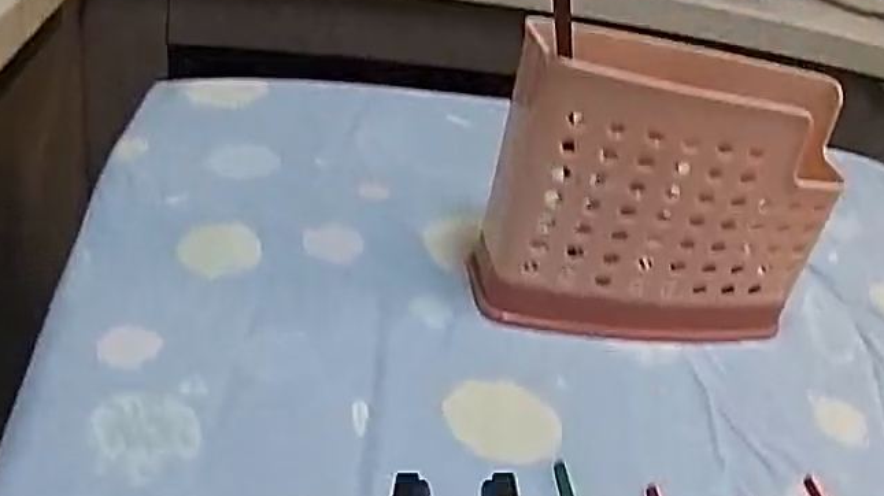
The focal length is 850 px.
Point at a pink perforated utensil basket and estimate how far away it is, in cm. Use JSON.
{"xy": [669, 188], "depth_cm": 40.1}
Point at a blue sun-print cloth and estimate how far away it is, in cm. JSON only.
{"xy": [265, 336], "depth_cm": 39.6}
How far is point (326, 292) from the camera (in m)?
0.431
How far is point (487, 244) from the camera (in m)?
0.447
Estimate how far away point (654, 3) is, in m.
0.852
